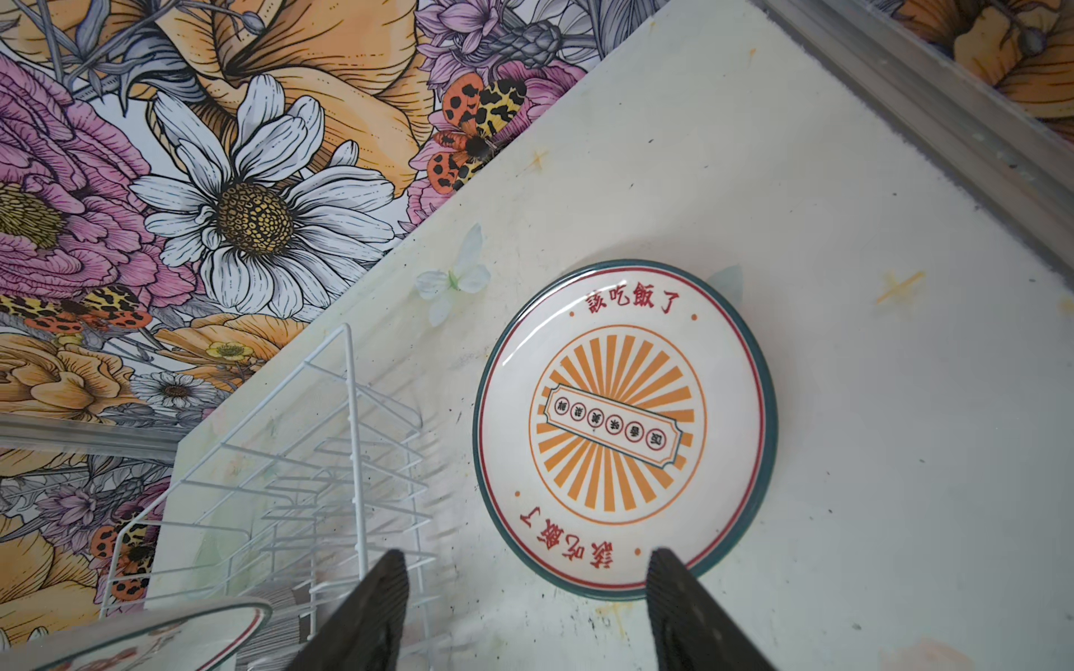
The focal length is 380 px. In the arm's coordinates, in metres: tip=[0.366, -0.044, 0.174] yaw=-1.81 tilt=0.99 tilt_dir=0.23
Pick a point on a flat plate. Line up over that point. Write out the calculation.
Flat plate: at (621, 424)
Where the gripper would land: (682, 537)
Offset right in the image ≈ -0.025 m
Offset up in the image ≈ 0.064 m
Image right, in the arm's axes = (cos(yaw), sin(yaw)) = (cos(-1.81), sin(-1.81)) = (-0.237, -0.972)
Image up, in the arm's axes = (-sin(yaw), cos(yaw)) = (0.972, -0.237)
Move = offset right × image right + offset up × image up = -0.025 × (-0.237, -0.972) + 0.064 × (0.972, -0.237) = (0.068, 0.009) m
Goal = tip + move = (0.366, -0.044) + (0.068, 0.009) = (0.434, -0.035) m
Length of the move = √(0.068² + 0.009²) = 0.069 m
Already lined up (within 0.02 m)? 0.069 ≥ 0.02, so no
